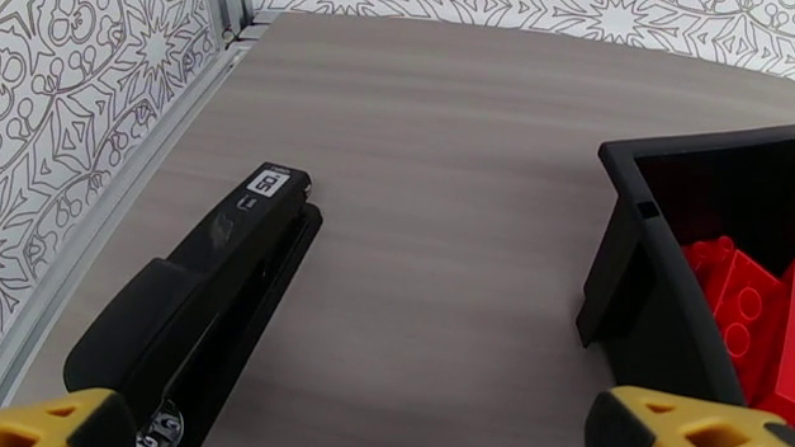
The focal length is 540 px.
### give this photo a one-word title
workspace

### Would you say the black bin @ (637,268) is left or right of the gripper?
Right

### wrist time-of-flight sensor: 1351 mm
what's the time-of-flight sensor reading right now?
1351 mm

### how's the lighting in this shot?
the lighting is fairly even and soft, bright enough to see everything on the table.

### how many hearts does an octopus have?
an octopus has three hearts.

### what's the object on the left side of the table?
it's a black stapler.

